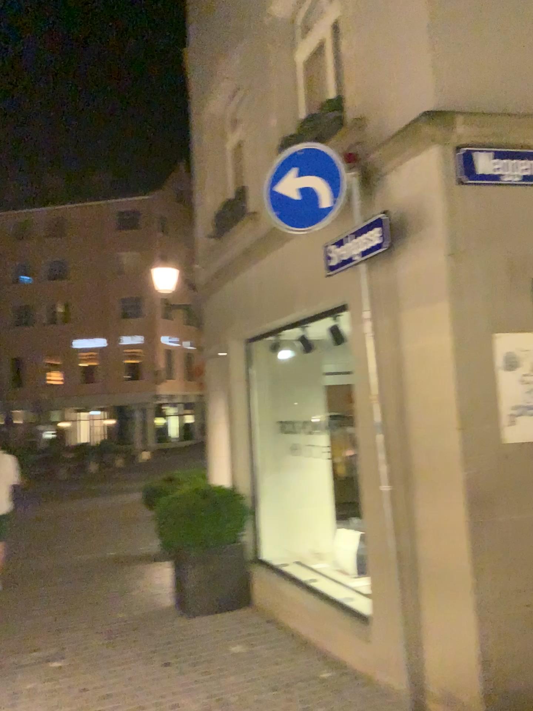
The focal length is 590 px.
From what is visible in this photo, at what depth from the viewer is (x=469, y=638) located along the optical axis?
9.87 ft

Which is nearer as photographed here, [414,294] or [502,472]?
[502,472]

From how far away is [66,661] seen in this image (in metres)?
4.39

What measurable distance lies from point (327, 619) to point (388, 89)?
3.71 m

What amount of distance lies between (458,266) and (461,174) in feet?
1.65

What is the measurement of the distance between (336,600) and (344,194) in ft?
9.74

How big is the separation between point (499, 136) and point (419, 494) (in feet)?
6.54

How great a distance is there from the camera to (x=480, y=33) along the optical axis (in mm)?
3445

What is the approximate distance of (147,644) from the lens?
461 centimetres

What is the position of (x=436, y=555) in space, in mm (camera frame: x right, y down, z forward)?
(934, 1137, 3250)

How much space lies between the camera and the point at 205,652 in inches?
172

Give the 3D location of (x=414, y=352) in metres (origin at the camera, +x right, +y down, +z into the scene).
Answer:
(0.84, 0.03, 3.36)

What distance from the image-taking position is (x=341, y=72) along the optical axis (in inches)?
173

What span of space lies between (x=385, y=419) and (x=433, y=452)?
0.31m

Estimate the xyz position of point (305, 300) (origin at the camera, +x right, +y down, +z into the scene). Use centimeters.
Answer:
(32, -38, 474)

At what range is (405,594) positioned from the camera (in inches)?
134

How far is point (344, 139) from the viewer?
13.6 feet

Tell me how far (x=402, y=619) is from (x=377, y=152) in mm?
2733

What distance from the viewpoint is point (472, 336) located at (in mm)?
3059

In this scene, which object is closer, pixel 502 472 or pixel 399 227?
pixel 502 472
